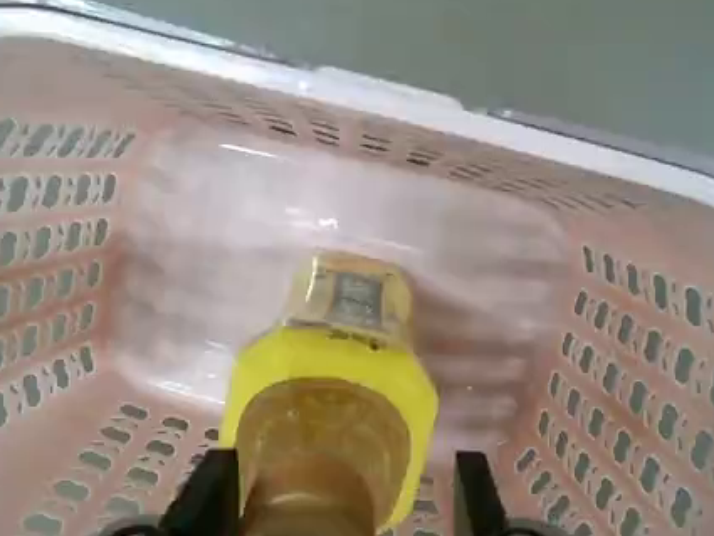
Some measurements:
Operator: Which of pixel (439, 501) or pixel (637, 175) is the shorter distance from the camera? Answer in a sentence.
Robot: Out of pixel (439, 501) and pixel (637, 175), closest to the camera is pixel (637, 175).
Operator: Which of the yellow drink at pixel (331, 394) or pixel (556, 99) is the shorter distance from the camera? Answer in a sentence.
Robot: Out of the yellow drink at pixel (331, 394) and pixel (556, 99), closest to the camera is the yellow drink at pixel (331, 394).
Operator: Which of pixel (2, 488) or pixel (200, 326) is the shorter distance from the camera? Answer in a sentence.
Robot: Out of pixel (2, 488) and pixel (200, 326), closest to the camera is pixel (2, 488).
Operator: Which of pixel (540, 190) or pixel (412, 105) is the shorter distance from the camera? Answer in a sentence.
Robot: Out of pixel (540, 190) and pixel (412, 105), closest to the camera is pixel (412, 105).
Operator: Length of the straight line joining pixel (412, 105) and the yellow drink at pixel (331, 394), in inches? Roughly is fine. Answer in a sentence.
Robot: The direct distance between pixel (412, 105) and the yellow drink at pixel (331, 394) works out to 3 in.
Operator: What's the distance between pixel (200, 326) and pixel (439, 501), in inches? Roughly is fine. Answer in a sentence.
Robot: The 3D distance between pixel (200, 326) and pixel (439, 501) comes to 6 in.
